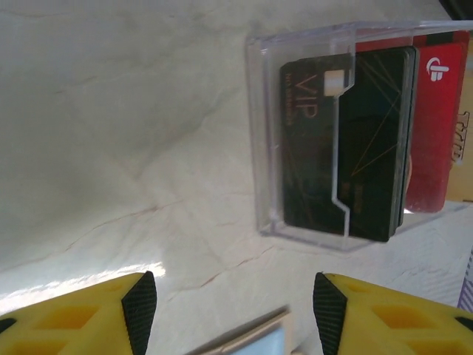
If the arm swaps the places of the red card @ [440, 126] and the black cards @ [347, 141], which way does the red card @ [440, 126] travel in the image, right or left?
left
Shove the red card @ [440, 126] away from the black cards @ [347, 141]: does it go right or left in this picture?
right
